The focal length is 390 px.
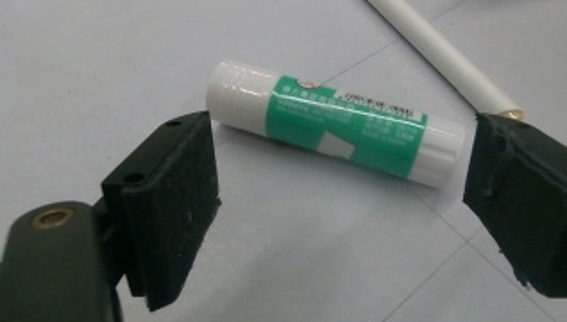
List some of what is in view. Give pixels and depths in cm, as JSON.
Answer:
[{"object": "glue stick", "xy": [337, 124], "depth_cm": 13.9}]

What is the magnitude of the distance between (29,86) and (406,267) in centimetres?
18.3

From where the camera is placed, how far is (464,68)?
0.549 feet

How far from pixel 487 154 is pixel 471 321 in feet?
0.19

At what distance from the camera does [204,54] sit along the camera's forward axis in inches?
7.72

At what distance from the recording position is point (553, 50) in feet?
0.61

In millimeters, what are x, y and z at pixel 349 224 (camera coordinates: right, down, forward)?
(24, 23, 140)

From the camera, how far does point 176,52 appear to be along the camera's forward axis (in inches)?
7.77

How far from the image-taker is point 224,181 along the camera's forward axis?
0.15 m

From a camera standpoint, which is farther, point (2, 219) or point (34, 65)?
point (34, 65)

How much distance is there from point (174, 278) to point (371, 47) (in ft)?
0.50

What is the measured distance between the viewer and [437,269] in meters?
0.13

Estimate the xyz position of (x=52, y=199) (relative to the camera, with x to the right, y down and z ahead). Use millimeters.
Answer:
(-87, 15, 154)

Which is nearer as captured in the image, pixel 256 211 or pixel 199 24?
pixel 256 211

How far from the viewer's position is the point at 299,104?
0.14 meters

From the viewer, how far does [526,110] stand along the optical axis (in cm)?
16.6

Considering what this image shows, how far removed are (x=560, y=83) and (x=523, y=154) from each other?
126 mm

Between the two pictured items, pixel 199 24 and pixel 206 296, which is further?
pixel 199 24
